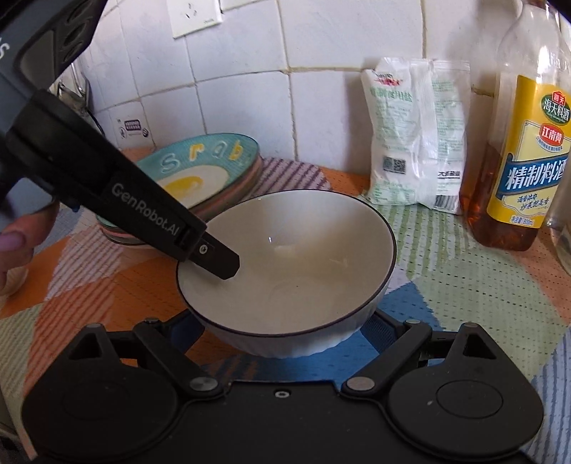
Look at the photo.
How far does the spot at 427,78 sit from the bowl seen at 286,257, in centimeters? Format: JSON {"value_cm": 20.7}
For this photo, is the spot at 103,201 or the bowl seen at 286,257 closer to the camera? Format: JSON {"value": "spot at 103,201"}
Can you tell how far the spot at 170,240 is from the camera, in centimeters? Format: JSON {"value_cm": 9.1}
